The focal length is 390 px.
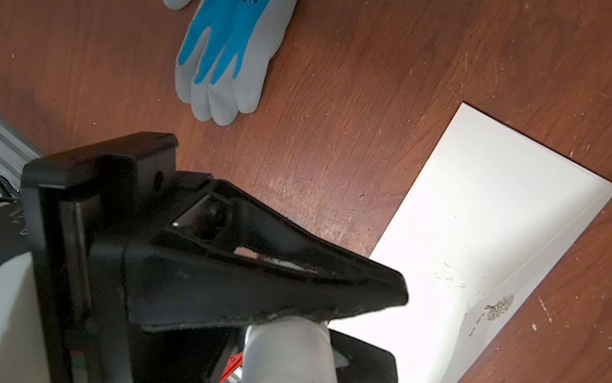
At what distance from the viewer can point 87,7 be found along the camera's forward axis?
1.296 feet

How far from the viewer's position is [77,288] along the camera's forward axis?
103 mm

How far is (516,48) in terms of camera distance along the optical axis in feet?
0.874

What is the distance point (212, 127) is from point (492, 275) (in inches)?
10.46

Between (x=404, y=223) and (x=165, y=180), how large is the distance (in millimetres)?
226

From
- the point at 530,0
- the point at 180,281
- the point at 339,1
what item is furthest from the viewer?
the point at 339,1

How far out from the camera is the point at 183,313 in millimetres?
100

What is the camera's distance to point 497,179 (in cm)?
28.4

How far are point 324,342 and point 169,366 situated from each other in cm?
5.4

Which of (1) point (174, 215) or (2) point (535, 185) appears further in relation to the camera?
(2) point (535, 185)

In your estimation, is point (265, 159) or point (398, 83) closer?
point (398, 83)

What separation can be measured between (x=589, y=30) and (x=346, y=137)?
0.168m

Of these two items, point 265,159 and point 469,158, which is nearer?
point 469,158

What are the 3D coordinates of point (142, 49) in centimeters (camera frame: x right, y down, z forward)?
(-16.3, -13.0, 37.8)

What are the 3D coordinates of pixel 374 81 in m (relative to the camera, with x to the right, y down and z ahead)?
(0.051, -0.079, 0.304)

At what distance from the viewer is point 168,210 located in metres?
0.117

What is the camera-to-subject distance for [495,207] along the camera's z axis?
0.288 m

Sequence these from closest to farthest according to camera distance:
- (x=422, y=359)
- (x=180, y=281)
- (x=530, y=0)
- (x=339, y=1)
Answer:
(x=180, y=281) → (x=530, y=0) → (x=339, y=1) → (x=422, y=359)

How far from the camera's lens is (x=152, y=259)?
0.095m

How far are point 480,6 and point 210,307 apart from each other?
0.264 metres

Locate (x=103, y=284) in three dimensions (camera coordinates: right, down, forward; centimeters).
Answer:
(-5.2, 2.3, 9.7)

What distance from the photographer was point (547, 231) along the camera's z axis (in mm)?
278

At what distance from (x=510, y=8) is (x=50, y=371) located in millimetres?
305
